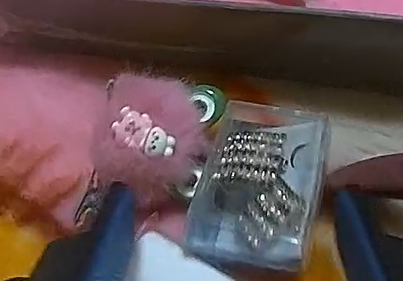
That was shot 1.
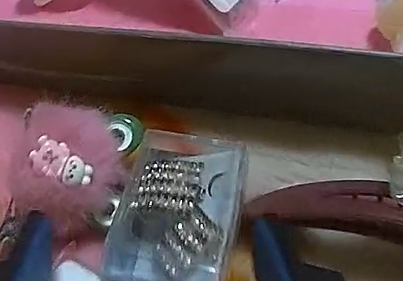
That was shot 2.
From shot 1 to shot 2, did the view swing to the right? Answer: Yes.
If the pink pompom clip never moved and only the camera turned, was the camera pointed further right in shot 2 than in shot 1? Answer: Yes.
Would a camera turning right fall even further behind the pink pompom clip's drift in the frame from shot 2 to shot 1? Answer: No.
